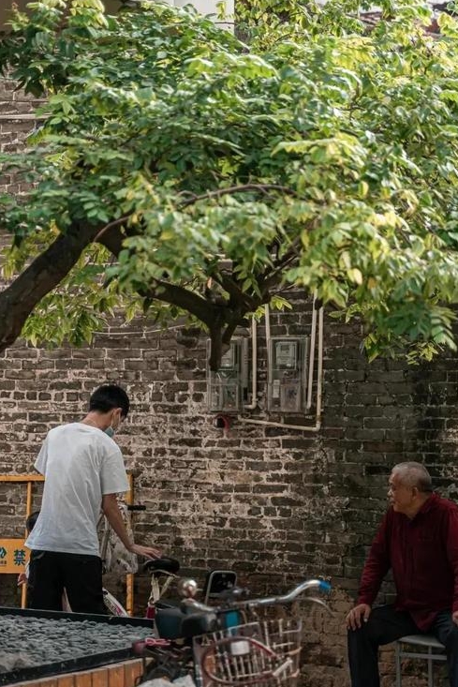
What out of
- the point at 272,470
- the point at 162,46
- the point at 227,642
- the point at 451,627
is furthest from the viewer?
the point at 272,470

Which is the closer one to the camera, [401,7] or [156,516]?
[401,7]

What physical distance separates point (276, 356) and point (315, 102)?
416 cm

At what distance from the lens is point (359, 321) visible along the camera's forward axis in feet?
30.2

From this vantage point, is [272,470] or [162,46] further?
[272,470]

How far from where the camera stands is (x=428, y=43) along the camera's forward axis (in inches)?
270

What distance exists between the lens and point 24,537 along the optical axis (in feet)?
34.8

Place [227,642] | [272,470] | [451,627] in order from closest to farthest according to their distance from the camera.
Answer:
[227,642] → [451,627] → [272,470]

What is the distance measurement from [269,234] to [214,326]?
1.33 metres

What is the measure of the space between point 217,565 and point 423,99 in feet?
14.9

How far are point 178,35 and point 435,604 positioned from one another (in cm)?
365

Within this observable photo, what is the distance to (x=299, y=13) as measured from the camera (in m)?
7.63

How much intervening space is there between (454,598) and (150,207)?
3.73m

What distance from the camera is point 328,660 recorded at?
916cm

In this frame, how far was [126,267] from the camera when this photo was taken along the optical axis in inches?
197

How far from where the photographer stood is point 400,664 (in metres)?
8.29

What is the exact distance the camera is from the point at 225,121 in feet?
18.7

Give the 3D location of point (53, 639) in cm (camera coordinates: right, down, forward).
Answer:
(-92, 155, 710)

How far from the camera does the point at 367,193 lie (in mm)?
5376

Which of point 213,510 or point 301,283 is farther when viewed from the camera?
point 213,510

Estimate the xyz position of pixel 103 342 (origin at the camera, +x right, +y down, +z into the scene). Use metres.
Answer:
(-0.96, -0.01, 10.37)

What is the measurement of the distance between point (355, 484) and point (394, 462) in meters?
0.34

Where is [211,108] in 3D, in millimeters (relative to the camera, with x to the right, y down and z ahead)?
(-72, -954, 5528)
